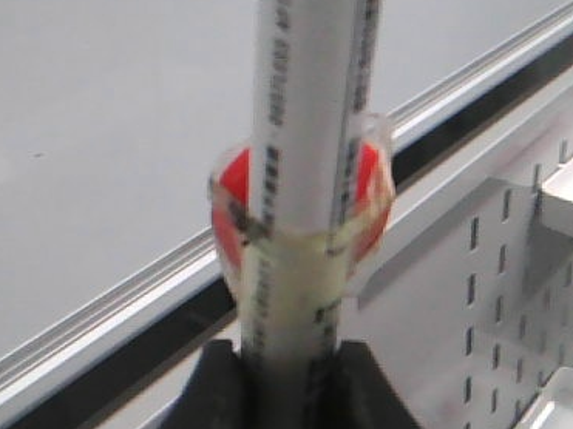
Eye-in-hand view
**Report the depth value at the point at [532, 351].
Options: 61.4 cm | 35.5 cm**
61.4 cm

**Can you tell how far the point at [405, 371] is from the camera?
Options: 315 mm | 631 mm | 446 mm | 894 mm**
446 mm

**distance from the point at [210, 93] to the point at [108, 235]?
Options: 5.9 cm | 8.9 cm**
5.9 cm

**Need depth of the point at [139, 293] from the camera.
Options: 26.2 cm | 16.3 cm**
26.2 cm

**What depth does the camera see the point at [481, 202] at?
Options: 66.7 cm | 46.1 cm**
46.1 cm

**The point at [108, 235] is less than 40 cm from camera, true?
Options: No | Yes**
Yes

